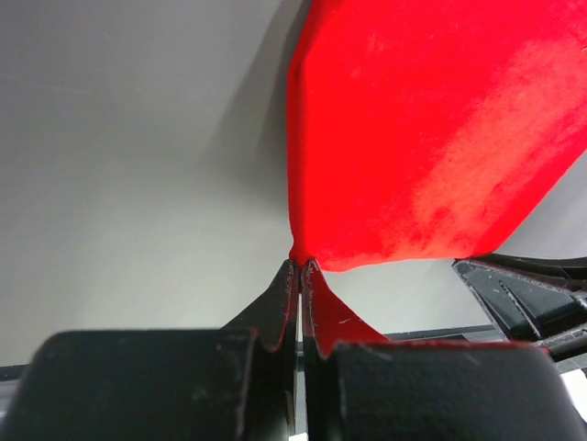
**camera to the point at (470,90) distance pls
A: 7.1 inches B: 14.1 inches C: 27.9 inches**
A

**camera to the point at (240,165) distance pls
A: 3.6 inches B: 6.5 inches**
B

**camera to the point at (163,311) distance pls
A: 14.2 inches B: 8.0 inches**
B

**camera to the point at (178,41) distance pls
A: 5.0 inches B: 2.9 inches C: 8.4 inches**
A

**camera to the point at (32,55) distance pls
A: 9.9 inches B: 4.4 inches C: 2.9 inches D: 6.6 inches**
B

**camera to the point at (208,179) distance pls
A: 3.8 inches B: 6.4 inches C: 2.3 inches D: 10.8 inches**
B

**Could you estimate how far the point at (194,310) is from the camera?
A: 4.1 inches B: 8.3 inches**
B

